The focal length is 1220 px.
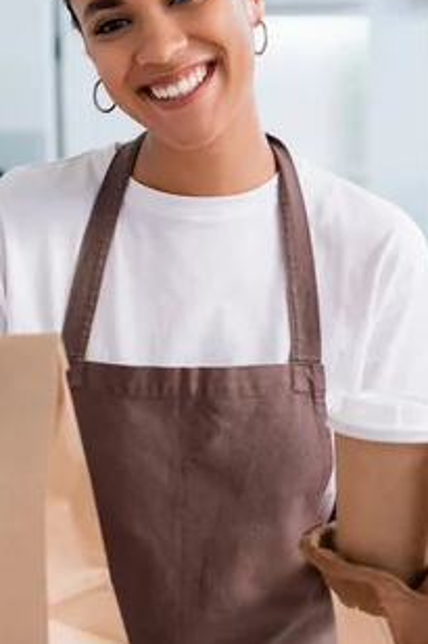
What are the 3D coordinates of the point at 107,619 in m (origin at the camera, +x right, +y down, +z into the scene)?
(-0.08, 0.23, 0.93)

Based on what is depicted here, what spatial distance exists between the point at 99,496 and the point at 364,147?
5.41m

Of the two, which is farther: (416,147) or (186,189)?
(416,147)

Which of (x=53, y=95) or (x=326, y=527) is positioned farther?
(x=53, y=95)

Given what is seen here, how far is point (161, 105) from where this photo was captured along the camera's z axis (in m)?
1.11

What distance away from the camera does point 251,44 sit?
1.17 meters

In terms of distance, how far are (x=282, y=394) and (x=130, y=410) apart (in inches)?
5.7

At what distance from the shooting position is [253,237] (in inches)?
46.7

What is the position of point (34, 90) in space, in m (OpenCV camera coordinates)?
(-0.71, -0.91, 4.80)

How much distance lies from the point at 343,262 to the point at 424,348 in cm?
11

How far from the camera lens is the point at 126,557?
3.74ft

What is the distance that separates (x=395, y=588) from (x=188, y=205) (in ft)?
1.47

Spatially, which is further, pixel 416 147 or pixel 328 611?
pixel 416 147

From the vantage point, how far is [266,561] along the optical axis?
1.15 m

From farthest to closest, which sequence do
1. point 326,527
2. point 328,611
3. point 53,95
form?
point 53,95, point 328,611, point 326,527

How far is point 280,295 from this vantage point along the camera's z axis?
118cm

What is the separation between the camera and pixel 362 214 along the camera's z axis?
119cm

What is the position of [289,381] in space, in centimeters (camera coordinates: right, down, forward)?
(7, 6, 115)

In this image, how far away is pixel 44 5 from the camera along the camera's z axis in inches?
192

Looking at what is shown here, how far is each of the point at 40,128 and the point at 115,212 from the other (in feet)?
12.3

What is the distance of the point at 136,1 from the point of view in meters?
1.09

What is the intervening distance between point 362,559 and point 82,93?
511 centimetres

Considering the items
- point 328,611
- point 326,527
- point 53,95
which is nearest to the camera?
point 326,527
